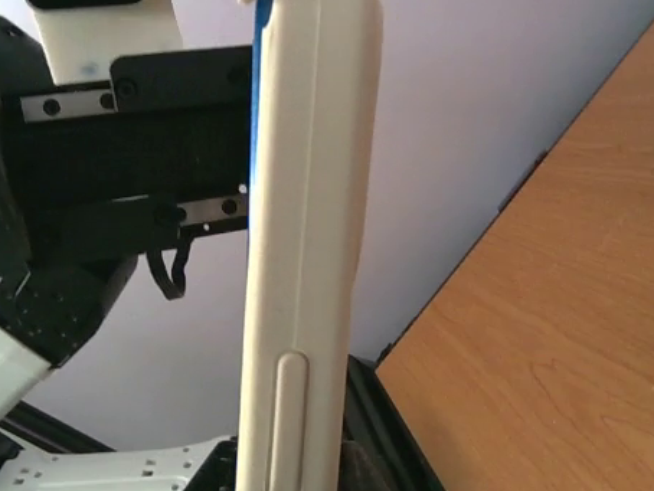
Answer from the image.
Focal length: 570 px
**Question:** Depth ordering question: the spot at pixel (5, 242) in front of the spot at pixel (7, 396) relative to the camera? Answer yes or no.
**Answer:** yes

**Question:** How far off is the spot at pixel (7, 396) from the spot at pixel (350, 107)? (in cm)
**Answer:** 34.7 cm

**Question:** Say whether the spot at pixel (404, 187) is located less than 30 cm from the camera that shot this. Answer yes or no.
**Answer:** no

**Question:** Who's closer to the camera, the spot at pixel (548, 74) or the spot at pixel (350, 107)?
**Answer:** the spot at pixel (350, 107)

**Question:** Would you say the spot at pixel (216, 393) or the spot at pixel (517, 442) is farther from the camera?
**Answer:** the spot at pixel (216, 393)

